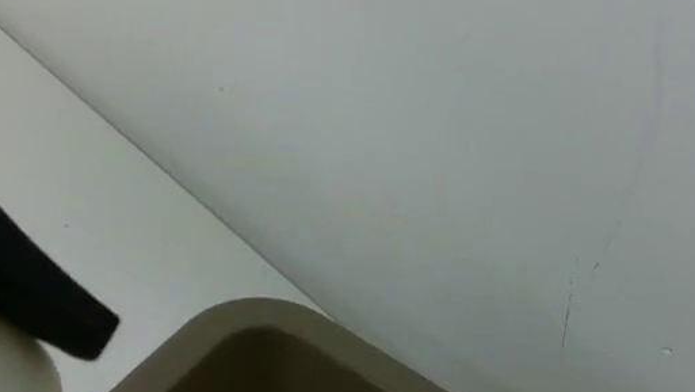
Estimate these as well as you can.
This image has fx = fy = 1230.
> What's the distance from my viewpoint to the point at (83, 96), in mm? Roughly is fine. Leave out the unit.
632
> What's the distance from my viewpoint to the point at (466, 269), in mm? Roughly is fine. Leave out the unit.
485
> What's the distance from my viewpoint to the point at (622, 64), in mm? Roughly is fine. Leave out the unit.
398
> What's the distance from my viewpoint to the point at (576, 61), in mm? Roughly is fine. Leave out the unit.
409
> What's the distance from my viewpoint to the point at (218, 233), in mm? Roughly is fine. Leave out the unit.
592
